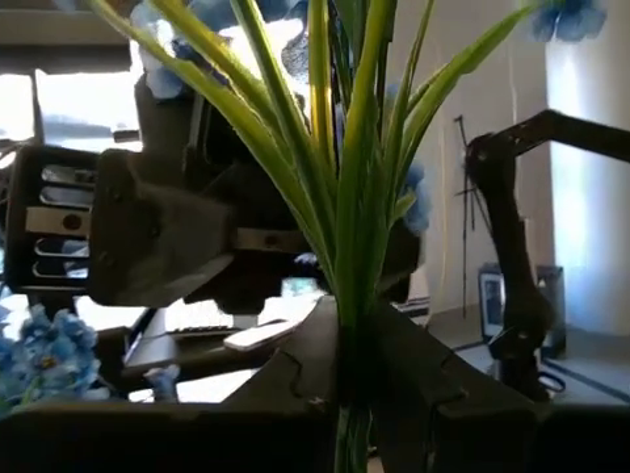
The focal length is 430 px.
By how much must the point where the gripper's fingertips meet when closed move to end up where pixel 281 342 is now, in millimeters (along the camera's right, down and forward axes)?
(-83, 209, 812)

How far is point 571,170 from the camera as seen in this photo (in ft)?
10.089

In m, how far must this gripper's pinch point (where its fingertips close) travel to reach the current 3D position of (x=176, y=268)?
0.079

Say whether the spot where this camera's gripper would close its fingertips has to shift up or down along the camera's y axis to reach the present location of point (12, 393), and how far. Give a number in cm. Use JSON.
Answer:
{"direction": "down", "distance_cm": 8.0}

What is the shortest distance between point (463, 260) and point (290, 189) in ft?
11.736

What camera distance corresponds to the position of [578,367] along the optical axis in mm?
2806

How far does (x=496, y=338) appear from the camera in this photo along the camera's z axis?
0.652 meters

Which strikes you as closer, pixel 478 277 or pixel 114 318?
pixel 114 318

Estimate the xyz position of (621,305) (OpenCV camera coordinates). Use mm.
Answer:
(2225, 501, 3039)

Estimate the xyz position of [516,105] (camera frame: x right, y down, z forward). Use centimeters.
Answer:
(144.3, -93.5, 302.7)

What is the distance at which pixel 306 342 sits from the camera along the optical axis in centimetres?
7.6

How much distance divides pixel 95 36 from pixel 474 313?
3.277 meters

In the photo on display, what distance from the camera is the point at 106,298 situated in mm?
151

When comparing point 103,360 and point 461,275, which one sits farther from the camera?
point 461,275

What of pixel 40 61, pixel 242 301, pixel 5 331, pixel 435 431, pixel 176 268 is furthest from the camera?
pixel 40 61

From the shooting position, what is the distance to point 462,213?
11.111ft

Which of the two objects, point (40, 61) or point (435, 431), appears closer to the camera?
point (435, 431)

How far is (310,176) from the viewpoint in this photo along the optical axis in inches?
3.77

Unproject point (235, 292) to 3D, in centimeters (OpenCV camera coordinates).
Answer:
(-3.5, 2.5, 18.9)

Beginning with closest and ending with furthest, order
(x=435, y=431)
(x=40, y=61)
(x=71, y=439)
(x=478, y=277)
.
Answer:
(x=71, y=439)
(x=435, y=431)
(x=40, y=61)
(x=478, y=277)

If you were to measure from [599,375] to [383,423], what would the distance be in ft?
10.626

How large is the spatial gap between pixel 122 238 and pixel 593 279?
3664mm

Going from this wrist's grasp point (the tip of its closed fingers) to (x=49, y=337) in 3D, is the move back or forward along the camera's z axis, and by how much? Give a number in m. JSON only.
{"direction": "forward", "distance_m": 0.171}

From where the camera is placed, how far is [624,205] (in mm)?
2887

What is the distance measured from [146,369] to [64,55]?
100.62 inches

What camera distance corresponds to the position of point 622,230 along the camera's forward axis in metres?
2.924

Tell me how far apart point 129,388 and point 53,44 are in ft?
8.524
